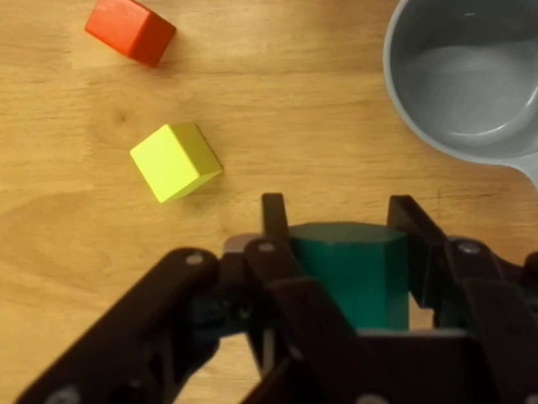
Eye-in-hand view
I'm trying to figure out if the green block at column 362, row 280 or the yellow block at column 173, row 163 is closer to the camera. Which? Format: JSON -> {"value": "green block"}
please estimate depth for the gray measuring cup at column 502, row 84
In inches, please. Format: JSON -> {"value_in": 9.4}
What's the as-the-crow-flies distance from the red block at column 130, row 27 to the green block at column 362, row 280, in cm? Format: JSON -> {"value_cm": 18.6}
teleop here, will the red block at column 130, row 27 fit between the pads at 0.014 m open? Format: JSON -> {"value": false}
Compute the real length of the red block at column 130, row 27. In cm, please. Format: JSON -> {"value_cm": 4.4}
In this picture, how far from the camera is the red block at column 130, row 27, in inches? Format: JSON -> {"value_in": 10.0}
